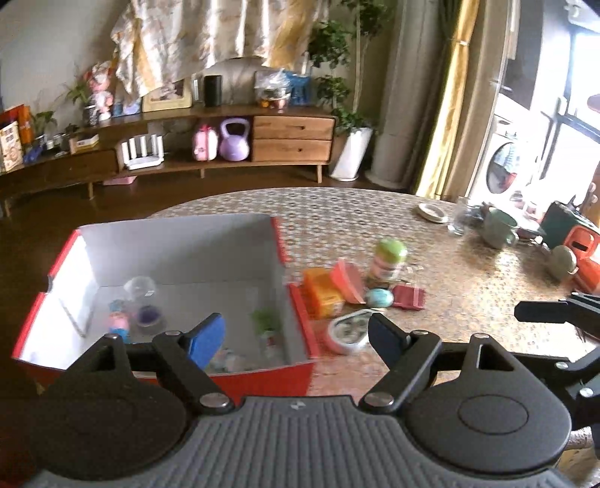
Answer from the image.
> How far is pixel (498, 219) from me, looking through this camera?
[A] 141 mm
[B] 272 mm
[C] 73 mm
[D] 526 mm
D
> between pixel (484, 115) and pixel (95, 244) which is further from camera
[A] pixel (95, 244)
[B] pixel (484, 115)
B
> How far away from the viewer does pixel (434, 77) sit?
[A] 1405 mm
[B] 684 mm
A
